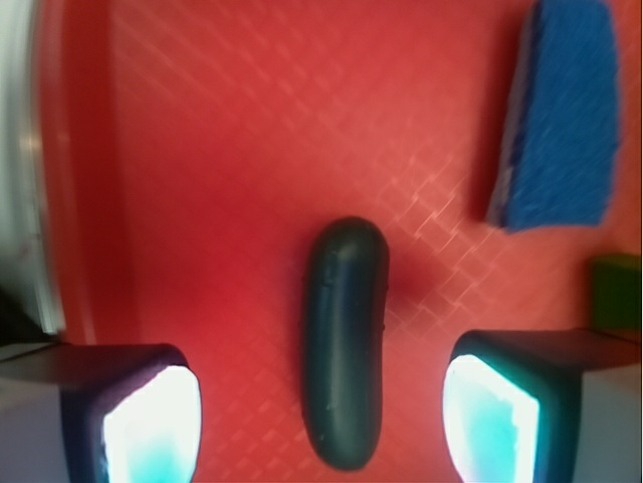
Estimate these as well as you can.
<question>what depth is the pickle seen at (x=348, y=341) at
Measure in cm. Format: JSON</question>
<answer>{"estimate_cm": 10.7}</answer>
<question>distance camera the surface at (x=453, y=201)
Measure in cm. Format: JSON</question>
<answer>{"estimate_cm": 11.7}</answer>
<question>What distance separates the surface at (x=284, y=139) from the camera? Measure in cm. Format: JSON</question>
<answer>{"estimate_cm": 11.3}</answer>
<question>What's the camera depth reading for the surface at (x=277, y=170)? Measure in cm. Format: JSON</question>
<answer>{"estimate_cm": 11.4}</answer>
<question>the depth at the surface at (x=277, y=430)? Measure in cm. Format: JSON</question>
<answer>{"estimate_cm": 12.9}</answer>
